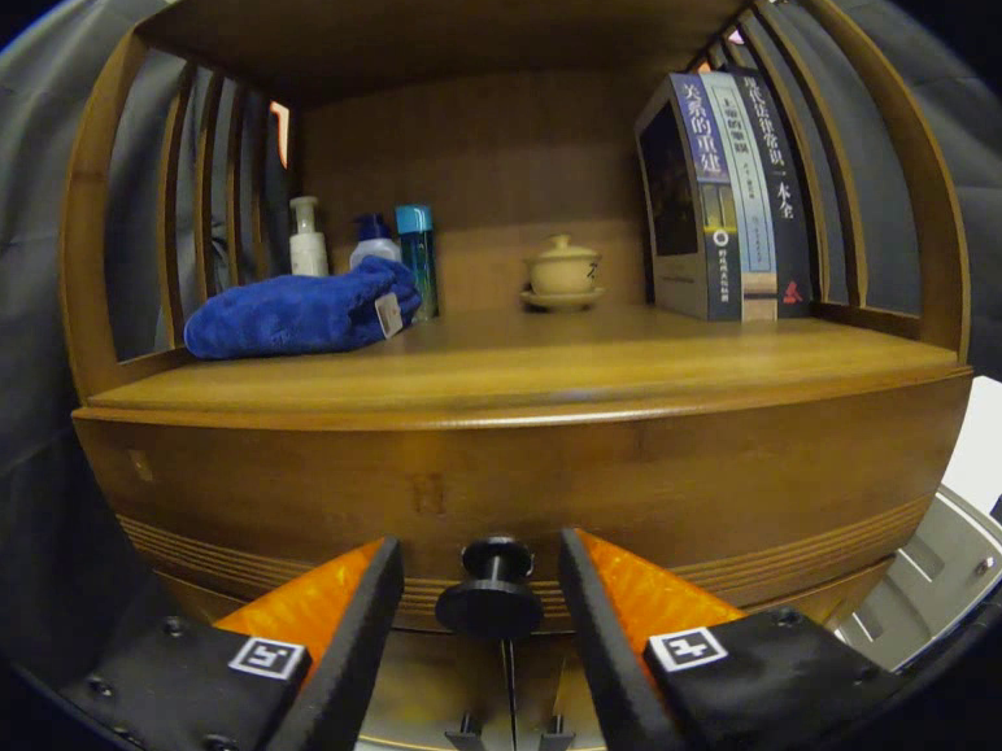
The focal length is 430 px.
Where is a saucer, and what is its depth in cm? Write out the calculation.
Location: (563, 304)
Edges: (525, 301), (597, 298)
Span in the image = √((597 - 525)² + (301 - 298)²) = 72 px
Real span ≈ 7.6 cm
Distance from the camera = focal length × real span / span in the image = 430 × 7.6 / 72 = 45.4 cm
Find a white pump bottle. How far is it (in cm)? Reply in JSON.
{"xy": [308, 238], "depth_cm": 47.6}
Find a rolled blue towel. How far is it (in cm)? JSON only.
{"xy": [297, 313], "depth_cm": 28.7}
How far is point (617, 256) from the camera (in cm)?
49.5
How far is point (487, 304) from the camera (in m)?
0.533
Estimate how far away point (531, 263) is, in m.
0.430
